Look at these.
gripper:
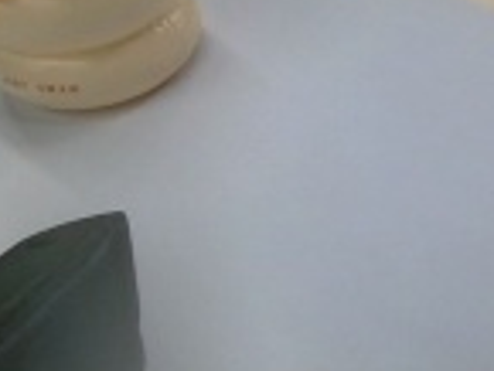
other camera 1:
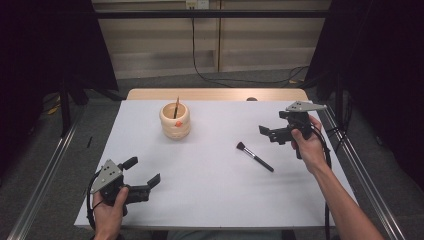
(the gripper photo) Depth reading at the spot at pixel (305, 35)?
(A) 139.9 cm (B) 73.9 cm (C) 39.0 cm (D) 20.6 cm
C
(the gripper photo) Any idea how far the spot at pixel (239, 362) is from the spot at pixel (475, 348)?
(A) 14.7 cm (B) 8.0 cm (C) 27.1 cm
B
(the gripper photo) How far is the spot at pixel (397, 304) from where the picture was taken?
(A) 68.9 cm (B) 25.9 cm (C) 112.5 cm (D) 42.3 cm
B
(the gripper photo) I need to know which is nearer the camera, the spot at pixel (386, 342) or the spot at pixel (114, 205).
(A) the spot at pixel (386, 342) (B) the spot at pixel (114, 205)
A
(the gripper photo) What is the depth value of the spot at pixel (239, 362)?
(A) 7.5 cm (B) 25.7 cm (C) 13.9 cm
B
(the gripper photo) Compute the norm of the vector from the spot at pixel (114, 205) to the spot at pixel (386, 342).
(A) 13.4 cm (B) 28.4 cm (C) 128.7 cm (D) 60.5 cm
A
